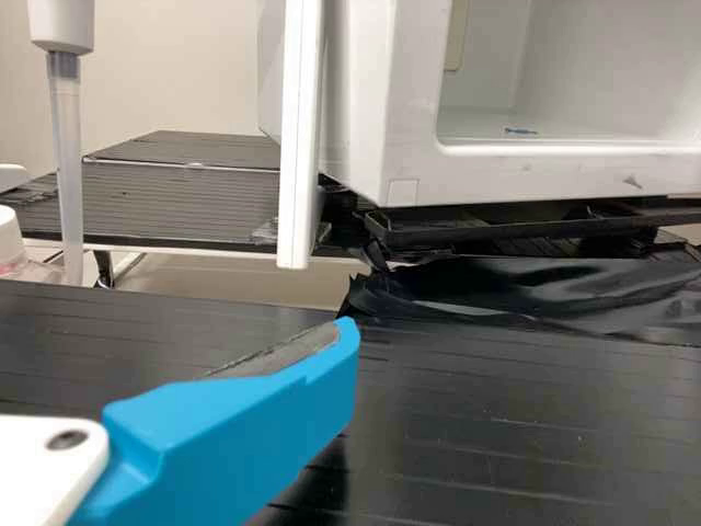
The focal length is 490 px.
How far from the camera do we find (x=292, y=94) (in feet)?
0.933

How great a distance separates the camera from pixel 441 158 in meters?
0.270

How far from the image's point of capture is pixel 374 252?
1.091ft

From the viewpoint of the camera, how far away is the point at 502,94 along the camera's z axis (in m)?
0.612

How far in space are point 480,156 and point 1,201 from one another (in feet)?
1.265

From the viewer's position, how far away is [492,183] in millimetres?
284

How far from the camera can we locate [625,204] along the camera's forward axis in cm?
34.8

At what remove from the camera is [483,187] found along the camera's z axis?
284 mm

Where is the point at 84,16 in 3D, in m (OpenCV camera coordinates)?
(-0.152, -0.141, 0.284)

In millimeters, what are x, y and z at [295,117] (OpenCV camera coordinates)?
(-32, -84, 288)

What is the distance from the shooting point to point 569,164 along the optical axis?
0.295 metres

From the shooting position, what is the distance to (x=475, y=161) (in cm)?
27.6

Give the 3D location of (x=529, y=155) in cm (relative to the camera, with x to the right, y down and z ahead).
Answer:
(10.3, -6.2, 28.5)

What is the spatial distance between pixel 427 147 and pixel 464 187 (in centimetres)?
3.4

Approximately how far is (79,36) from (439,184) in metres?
0.222
